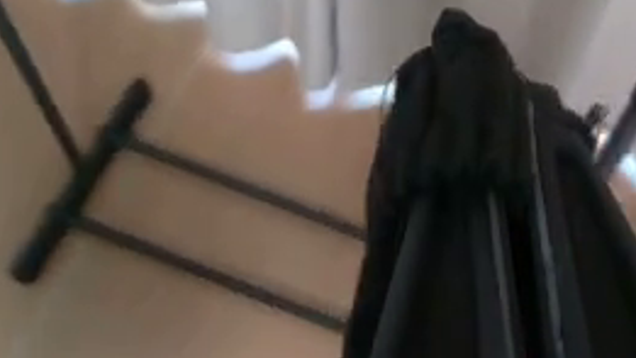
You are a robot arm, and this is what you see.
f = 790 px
1. I want to know how far the spot at pixel (x=615, y=20) is from the camera. Measure in m. Format: JSON
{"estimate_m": 1.05}
2. Along the viewing direction, how far away is the spot at pixel (x=410, y=23)? Measure in m. Format: JSON
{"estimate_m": 1.30}
3. distance camera the spot at pixel (x=296, y=66)
Measure in m. Format: JSON
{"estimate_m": 1.52}
4. Estimate depth: the spot at pixel (x=342, y=276). Measure in m. Format: JSON
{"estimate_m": 1.33}
5. please estimate depth for the spot at pixel (x=93, y=169)
Measure in m. Format: JSON
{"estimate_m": 1.40}
